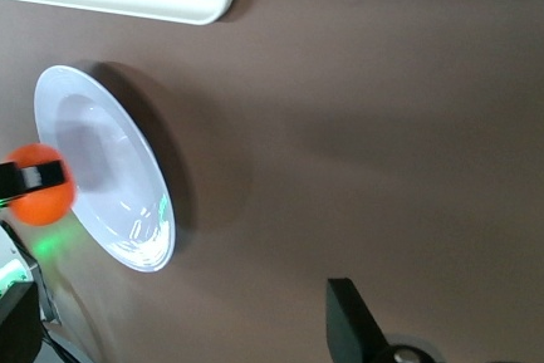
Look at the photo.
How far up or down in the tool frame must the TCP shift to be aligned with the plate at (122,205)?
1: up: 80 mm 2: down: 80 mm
2: down: 80 mm
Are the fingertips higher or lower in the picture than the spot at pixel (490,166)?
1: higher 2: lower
2: lower
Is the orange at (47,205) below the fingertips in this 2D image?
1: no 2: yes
1: no
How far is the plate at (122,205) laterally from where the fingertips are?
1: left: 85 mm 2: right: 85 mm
1: left: 85 mm
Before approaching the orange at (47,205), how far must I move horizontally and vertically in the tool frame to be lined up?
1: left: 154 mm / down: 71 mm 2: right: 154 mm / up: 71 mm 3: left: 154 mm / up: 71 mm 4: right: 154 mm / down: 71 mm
1: left: 154 mm / down: 71 mm
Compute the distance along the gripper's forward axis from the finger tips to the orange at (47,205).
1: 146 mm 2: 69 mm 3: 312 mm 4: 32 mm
3: 312 mm
